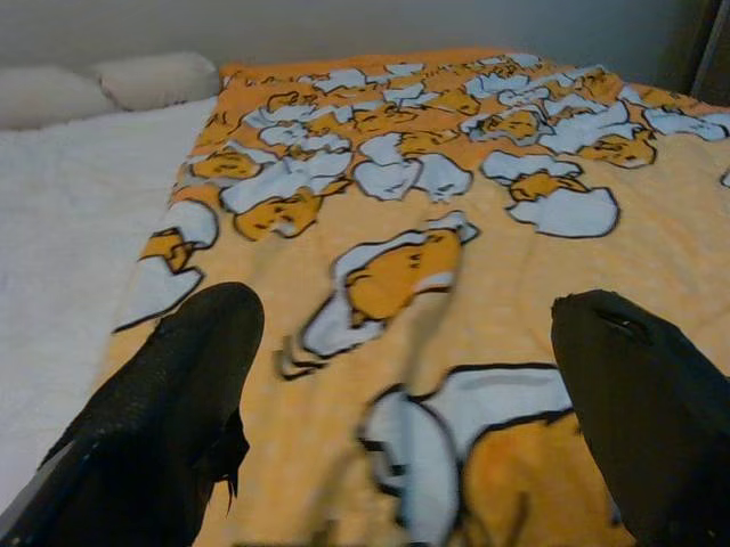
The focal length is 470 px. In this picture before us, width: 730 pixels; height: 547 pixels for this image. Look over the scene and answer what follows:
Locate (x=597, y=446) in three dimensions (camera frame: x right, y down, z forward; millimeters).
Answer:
(40, 30, 81)

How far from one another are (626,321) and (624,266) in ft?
1.388

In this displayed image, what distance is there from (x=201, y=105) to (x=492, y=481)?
1108 millimetres

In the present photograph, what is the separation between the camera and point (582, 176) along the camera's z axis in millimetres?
612

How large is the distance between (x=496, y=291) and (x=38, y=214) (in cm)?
67.1

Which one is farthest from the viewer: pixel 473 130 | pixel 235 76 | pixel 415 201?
pixel 235 76

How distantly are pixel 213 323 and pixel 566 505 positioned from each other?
0.998ft

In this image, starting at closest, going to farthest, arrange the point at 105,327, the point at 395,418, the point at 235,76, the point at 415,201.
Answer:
1. the point at 395,418
2. the point at 105,327
3. the point at 415,201
4. the point at 235,76

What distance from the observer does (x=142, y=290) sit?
0.470m

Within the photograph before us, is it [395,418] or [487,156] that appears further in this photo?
[487,156]

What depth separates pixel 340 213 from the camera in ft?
1.873

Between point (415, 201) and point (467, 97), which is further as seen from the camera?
point (467, 97)

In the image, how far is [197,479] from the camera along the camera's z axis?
0.230 feet

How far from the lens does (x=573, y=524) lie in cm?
29.9

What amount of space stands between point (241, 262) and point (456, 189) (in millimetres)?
288

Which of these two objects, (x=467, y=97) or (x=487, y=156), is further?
(x=467, y=97)

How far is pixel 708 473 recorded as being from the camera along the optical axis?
0.061 m

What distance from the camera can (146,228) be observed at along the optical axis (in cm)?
62.6

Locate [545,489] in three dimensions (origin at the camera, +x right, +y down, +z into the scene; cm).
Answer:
(11.5, 13.9, 30.1)

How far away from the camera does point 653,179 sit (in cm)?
58.8

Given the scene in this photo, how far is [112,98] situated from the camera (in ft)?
3.711

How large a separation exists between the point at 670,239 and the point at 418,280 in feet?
0.892

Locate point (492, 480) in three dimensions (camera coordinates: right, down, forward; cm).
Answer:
(8.0, 13.3, 30.2)
